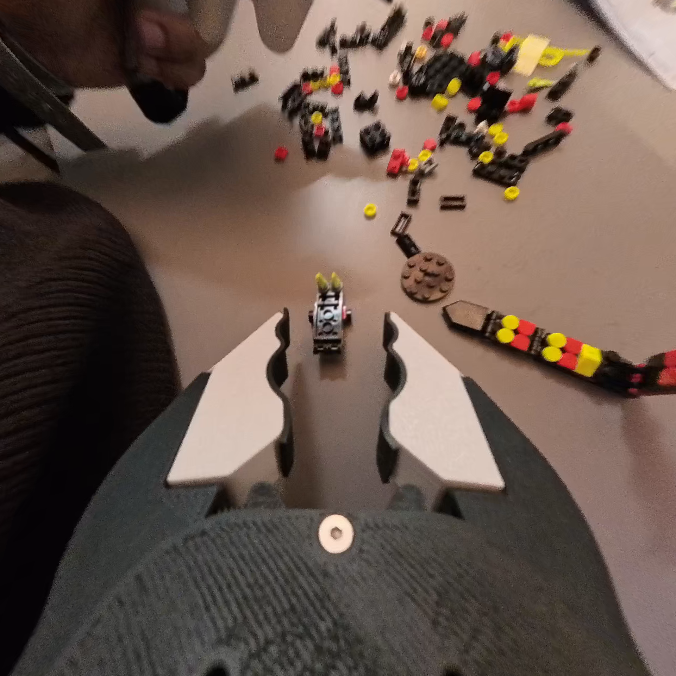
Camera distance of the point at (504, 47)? Looks like 207 mm.
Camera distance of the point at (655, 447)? Looks like 142 mm.
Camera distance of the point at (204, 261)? Looks like 197 mm.
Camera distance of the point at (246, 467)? Looks like 65 mm.
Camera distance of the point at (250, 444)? Looks like 69 mm.
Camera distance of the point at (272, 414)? Looks like 77 mm.
